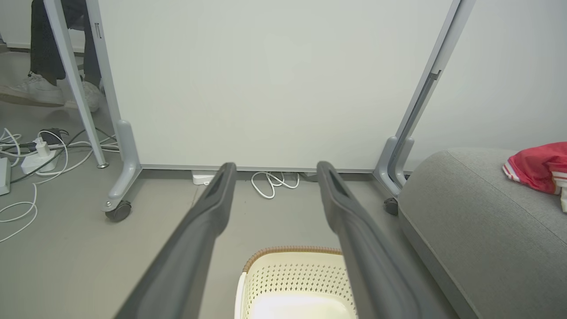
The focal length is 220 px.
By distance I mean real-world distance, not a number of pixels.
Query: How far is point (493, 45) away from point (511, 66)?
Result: 13.7 centimeters
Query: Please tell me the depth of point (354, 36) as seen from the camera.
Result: 63.1 centimeters
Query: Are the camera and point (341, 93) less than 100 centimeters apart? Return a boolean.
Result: true
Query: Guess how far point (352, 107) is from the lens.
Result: 75.5 centimeters
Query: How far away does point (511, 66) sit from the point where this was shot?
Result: 74.1 centimeters
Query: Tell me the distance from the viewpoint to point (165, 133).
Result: 70.6 centimeters
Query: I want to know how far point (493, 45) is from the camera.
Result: 69.4 centimeters
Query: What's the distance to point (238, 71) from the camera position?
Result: 63.8 centimeters
